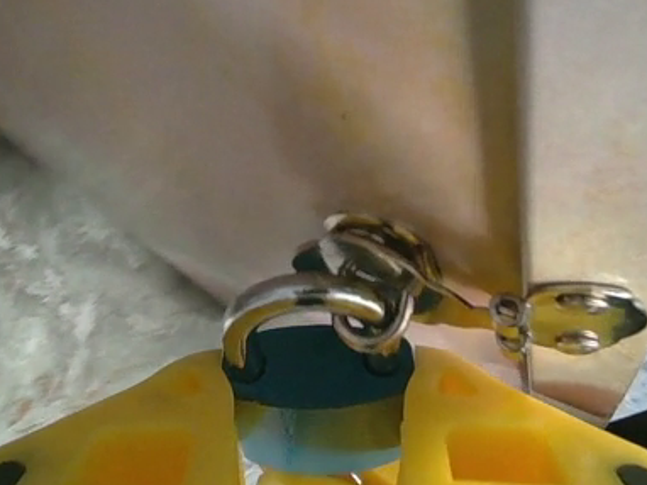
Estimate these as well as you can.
How wide does the padlock measure?
approx. 2.3 centimeters
Quick one: depth of the padlock?
approx. 8.3 centimeters
